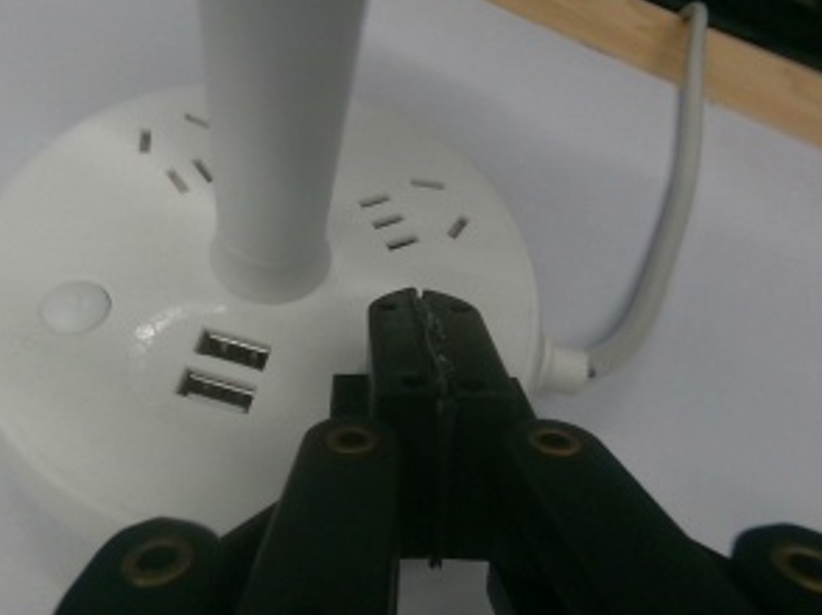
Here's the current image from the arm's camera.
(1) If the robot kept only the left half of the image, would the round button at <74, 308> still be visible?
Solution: yes
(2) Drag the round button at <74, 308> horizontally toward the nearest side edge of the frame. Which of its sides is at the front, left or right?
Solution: left
